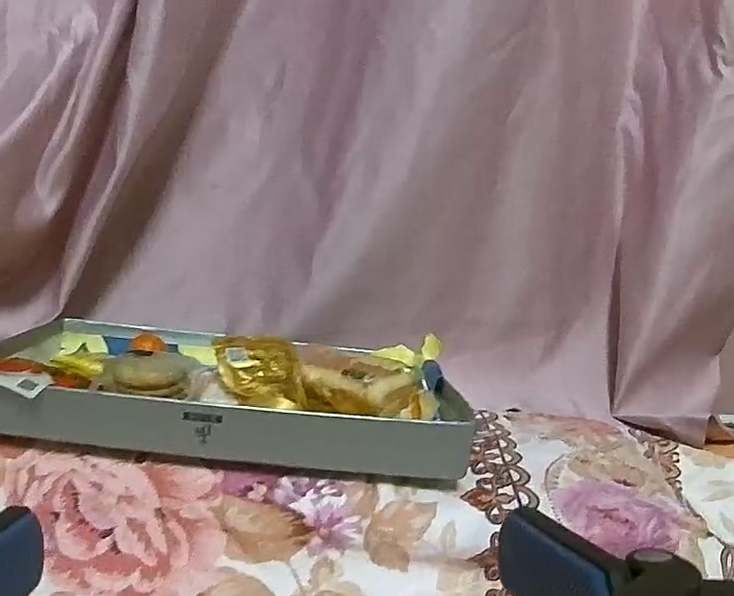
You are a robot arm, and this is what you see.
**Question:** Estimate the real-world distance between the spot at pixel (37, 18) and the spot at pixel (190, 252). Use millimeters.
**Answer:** 283

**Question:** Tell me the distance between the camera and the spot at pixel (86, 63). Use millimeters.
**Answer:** 572

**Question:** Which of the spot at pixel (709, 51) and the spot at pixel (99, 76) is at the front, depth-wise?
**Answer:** spot at pixel (99, 76)

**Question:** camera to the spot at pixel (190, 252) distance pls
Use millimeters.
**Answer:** 695

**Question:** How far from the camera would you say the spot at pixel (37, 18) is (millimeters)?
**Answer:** 587

